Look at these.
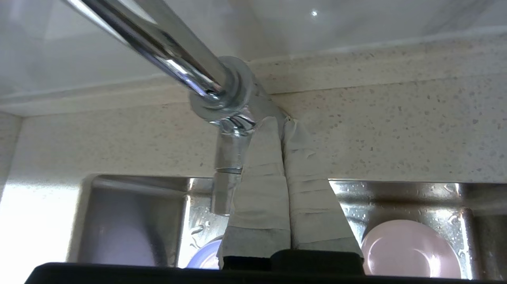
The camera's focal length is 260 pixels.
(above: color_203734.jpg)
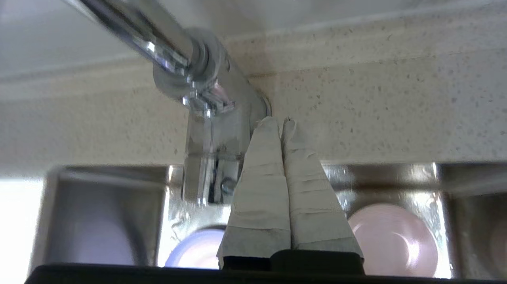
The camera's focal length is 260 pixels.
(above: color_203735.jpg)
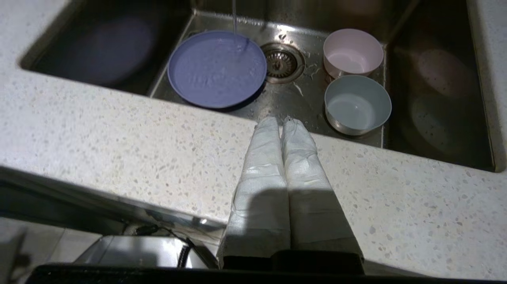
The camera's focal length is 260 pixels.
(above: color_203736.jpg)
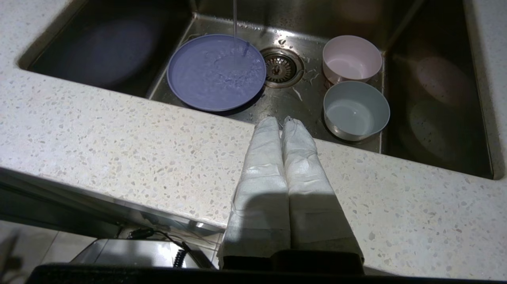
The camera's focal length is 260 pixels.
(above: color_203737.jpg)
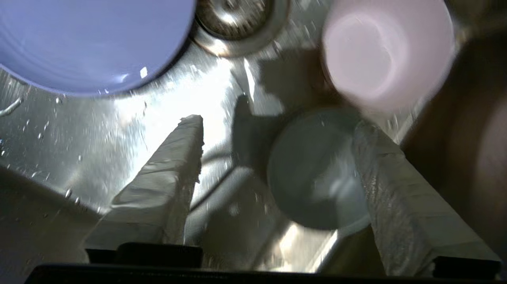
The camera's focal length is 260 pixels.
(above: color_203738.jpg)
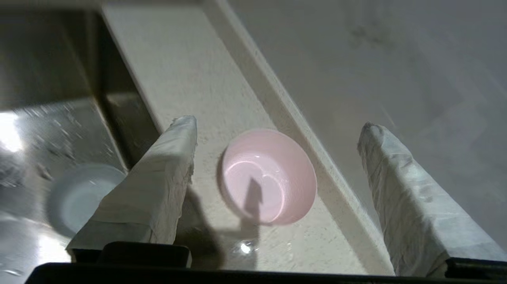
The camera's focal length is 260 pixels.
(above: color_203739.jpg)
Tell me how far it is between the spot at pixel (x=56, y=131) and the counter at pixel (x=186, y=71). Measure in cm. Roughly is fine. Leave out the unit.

28

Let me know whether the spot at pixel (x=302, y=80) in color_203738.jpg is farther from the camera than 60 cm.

no

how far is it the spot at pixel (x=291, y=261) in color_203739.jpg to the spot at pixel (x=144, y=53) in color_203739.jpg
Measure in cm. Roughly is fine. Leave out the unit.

36

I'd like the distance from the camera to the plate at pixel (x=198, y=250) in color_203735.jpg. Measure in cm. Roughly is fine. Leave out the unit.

45

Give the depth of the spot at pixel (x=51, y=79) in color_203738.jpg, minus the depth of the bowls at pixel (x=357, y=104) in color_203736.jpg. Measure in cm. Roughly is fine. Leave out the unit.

-28

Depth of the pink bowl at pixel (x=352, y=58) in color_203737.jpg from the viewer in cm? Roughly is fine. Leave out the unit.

56

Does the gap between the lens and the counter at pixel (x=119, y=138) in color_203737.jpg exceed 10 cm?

yes

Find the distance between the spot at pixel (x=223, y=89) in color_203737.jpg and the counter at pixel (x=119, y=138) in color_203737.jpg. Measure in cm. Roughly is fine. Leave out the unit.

31

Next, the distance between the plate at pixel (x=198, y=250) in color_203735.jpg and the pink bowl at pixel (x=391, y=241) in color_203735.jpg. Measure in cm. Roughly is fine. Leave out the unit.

31

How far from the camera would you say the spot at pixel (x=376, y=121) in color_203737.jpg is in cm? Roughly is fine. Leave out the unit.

49

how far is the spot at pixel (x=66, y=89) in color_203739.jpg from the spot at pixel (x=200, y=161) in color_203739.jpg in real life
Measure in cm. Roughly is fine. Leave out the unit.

32

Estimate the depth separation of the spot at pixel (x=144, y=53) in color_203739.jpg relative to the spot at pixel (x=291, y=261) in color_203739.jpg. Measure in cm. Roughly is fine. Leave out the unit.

8

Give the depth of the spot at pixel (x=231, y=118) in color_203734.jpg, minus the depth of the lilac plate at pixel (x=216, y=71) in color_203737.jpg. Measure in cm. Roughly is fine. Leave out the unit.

-38

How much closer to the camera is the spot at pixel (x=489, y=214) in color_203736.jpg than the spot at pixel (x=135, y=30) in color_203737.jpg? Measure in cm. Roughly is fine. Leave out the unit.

26

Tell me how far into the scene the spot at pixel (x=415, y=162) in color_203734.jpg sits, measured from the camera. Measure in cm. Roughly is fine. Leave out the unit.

21

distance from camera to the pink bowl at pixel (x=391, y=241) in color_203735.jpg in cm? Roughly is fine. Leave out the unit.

37

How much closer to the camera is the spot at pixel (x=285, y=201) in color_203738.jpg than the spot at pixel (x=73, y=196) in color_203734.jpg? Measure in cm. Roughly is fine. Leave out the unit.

8

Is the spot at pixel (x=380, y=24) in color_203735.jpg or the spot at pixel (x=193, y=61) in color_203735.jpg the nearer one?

spot at pixel (x=193, y=61) in color_203735.jpg

